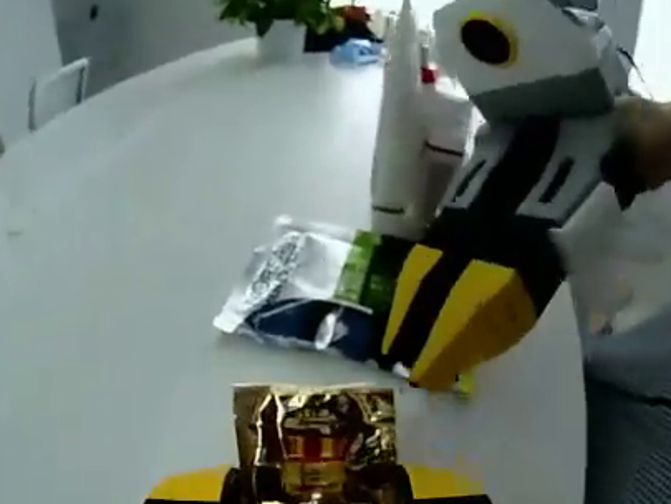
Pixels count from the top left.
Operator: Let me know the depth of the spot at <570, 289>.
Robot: 225 millimeters.
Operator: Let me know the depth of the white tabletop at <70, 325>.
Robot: 204 millimeters.
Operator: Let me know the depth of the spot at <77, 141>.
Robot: 518 millimeters.
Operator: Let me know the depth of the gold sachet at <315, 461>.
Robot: 108 millimeters.
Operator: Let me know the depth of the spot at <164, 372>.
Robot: 182 millimeters.
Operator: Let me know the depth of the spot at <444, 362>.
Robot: 106 millimeters.
